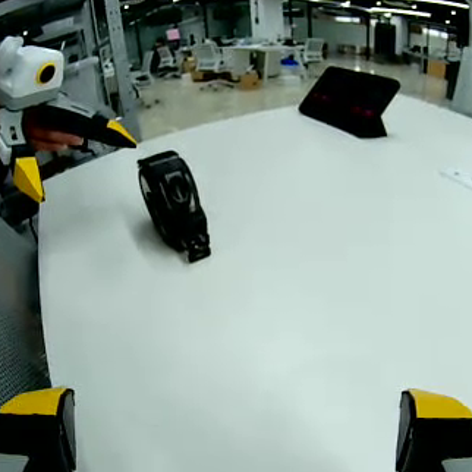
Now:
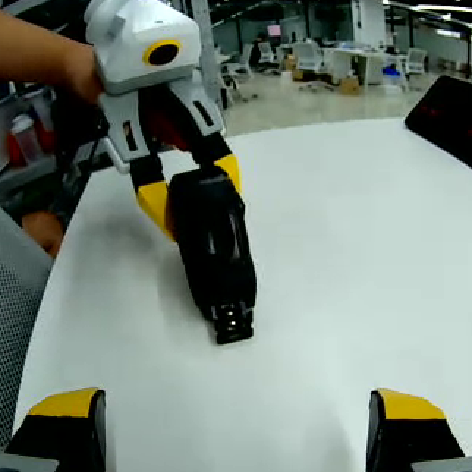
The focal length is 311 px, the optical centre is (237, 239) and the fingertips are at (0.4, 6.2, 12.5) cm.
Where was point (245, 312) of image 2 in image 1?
[206, 240]
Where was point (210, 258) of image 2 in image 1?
[177, 207]
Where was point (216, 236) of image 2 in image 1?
[182, 191]
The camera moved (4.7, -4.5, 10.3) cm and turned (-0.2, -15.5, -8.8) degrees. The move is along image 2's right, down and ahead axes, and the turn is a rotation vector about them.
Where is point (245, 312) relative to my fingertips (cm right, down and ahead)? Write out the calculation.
Match in image 1: (206, 240)
Lens distortion: small
Corrected for the turn = (206, 240) rotated by (0.2, 15.5, 8.8) degrees = (291, 241)
Shift in y = 241 - 312 = -71 px
Pixels from centre = 241 - 239 = 2 px
Depth = (focal length * move down - pixels from centre * move ahead) / shift = (311 * (-4.5) - 2 * 10.3) / (-71) = (-1399.5 - 20.6) / (-71) = -1420.1 / (-71) = 20.0 cm
Right of the camera = (x - centre x) * depth / focal length = (245 - 237) * 20.0 / 311 = 0.5 cm
Down from the camera = (y - centre y) * depth / focal length = (312 - 239) * 20.0 / 311 = 4.7 cm
Offset = (right, down, depth) - fingertips = (0.5, 4.7, 20.0) - (0.4, 6.2, 12.5) = (0.1, -1.5, 7.5) cm
Would closing now pinch that exact spot? no
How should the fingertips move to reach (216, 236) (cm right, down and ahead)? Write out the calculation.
Match in image 1: (182, 191)
Lens distortion: small
Corrected for the turn = (182, 191) rotated by (0.2, 15.5, 8.8) degrees = (274, 189)
Shift in x = 274 - 216 = 58 px
Pixels from centre = 274 - 237 = 37 px
Depth = (focal length * move right - pixels from centre * move ahead) / shift = (311 * 4.7 - 37 * 10.3) / 58 = (1461.7 - 381.1) / 58 = 1080.6 / 58 = 18.6 cm
Right of the camera = (x - centre x) * depth / focal length = (216 - 237) * 18.6 / 311 = -1.3 cm
Down from the camera = (y - centre y) * depth / focal length = (236 - 239) * 18.6 / 311 = -0.2 cm
Offset = (right, down, depth) - fingertips = (-1.3, -0.2, 18.6) - (0.4, 6.2, 12.5) = (-1.7, -6.4, 6.1) cm
Would closing now pinch that exact spot? no
